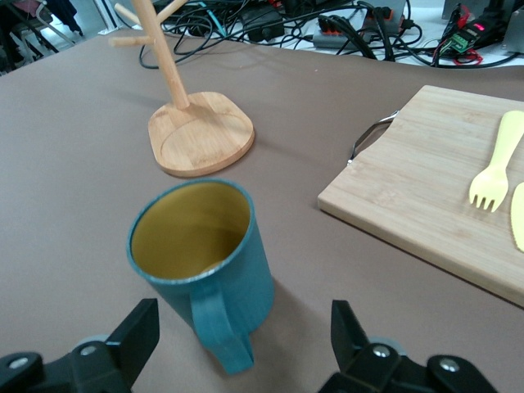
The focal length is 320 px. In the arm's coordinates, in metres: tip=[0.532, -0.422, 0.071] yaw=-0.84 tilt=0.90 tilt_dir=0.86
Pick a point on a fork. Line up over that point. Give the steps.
Fork: pixel (494, 173)
Spot straight below the gripper: (270, 372)
Gap right in the image ≈ 0.207 m
Gap up in the image ≈ 0.137 m
Image right, in the arm's axes = (cos(yaw), sin(yaw)) = (cos(-0.84), sin(-0.84)) = (0.667, -0.745)
Image up, in the arm's axes = (-sin(yaw), cos(yaw)) = (0.745, 0.667)
Move = gap right × image right + gap up × image up = 0.207 × (0.667, -0.745) + 0.137 × (0.745, 0.667) = (0.240, -0.063) m
Goal = tip + move = (0.532, -0.422) + (0.240, -0.063) = (0.772, -0.485) m
Length of the move = √(0.240² + (-0.063)²) = 0.248 m
Lined up before moving (within 0.02 m)? 0.248 ≥ 0.02, so no
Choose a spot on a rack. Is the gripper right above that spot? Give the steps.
Rack: pixel (189, 115)
Spot straight below the gripper: (270, 372)
Gap right in the image ≈ -0.113 m
Gap up in the image ≈ 0.364 m
Image right, in the arm's axes = (cos(yaw), sin(yaw)) = (cos(-0.84), sin(-0.84)) = (0.667, -0.745)
Image up, in the arm's axes = (-sin(yaw), cos(yaw)) = (0.745, 0.667)
Move = gap right × image right + gap up × image up = -0.113 × (0.667, -0.745) + 0.364 × (0.745, 0.667) = (0.196, 0.327) m
Goal = tip + move = (0.532, -0.422) + (0.196, 0.327) = (0.728, -0.095) m
Length of the move = √(0.196² + 0.327²) = 0.381 m
Lined up (within 0.02 m)? 0.381 ≥ 0.02, so no
